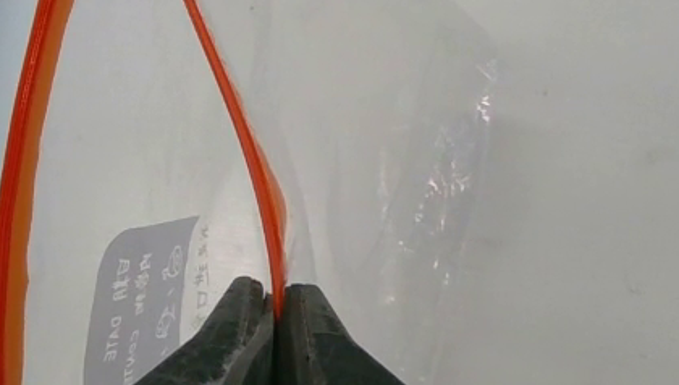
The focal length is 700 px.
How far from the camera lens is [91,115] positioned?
0.478 metres

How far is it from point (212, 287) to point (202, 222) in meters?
0.044

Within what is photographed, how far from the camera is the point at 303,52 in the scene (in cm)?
47.2

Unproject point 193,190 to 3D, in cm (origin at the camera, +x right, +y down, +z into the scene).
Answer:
(-10.0, -0.1, 46.8)

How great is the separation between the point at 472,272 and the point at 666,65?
0.172 m

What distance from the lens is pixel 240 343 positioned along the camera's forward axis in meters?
0.106

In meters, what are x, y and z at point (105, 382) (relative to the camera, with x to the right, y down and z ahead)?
(-0.152, 0.123, 0.439)

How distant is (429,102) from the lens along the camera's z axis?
45.1 cm

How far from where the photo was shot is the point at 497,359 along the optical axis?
1.313ft

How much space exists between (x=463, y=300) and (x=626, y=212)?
10.7cm

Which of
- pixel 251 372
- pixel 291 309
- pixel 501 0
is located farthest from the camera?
pixel 501 0

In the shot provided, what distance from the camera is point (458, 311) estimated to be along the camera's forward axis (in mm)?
408

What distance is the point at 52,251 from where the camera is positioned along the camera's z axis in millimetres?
465

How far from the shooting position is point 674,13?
17.42 inches

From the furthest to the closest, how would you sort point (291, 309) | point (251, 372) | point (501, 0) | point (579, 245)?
point (501, 0), point (579, 245), point (291, 309), point (251, 372)

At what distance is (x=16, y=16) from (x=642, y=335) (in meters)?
0.452

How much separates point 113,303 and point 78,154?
10.8 cm

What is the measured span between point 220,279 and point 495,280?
0.565 ft

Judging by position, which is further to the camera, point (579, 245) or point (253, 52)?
point (253, 52)

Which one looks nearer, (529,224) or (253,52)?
(529,224)

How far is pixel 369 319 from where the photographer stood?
1.394ft

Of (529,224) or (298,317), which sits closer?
(298,317)

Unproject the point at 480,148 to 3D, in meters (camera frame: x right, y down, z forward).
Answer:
(0.085, -0.027, 0.431)
